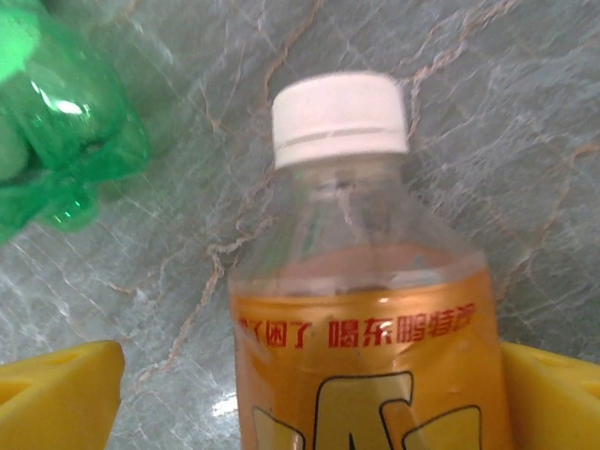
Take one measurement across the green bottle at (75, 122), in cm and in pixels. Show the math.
Physical size ≈ 5.8 cm
Edge pixels: (75, 32), (75, 229)
Size in pixels = 229 − 32 = 197 px
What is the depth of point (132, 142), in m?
0.11
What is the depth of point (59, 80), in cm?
8.8
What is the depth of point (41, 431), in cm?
6.6
